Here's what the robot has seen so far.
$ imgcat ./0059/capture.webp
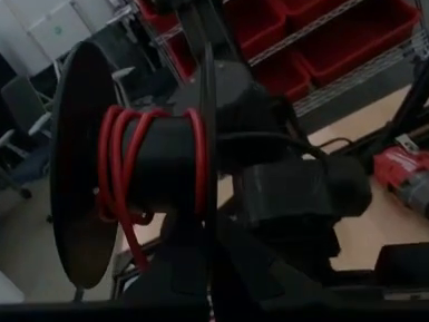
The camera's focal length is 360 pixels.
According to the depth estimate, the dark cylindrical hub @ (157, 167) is 0.11 m from the camera.
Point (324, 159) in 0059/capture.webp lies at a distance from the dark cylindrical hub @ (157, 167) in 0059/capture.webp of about 0.12 m.
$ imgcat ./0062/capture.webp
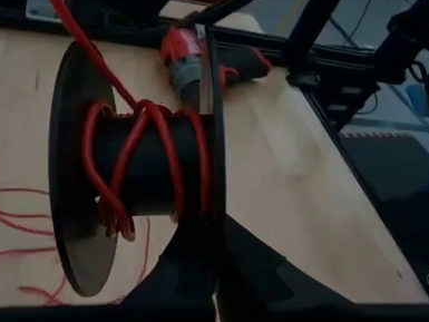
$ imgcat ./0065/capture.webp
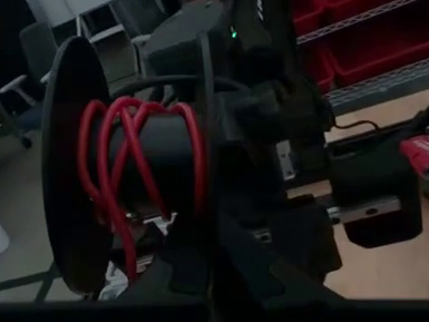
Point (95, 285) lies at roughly 0.11 m from the camera.
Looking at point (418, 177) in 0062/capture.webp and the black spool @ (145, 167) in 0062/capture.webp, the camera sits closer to the black spool @ (145, 167) in 0062/capture.webp.
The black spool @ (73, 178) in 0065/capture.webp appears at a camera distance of 0.11 m.
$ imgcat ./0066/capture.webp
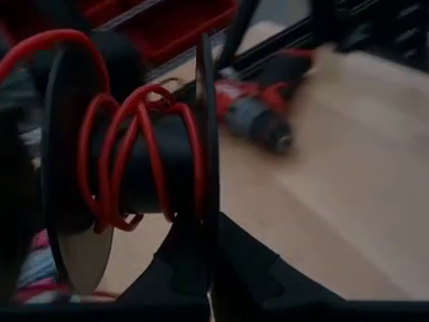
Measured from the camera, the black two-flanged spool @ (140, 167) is 0.11 m away.
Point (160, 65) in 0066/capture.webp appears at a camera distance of 1.91 m.
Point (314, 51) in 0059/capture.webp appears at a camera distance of 1.97 m.
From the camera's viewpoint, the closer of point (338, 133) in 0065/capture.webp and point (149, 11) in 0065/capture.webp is point (338, 133) in 0065/capture.webp.
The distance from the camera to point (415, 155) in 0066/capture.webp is 0.40 m.
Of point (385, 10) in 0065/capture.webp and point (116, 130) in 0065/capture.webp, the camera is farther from point (385, 10) in 0065/capture.webp.
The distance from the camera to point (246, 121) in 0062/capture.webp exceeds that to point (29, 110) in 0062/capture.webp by 0.13 m.
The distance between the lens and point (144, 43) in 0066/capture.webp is 1.92 m.
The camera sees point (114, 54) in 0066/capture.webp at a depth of 0.14 m.
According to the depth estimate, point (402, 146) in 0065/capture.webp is 0.52 m from the camera.
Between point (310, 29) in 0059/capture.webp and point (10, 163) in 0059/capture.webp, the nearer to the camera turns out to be point (310, 29) in 0059/capture.webp.
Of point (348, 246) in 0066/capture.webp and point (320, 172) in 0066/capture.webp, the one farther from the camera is point (320, 172) in 0066/capture.webp.
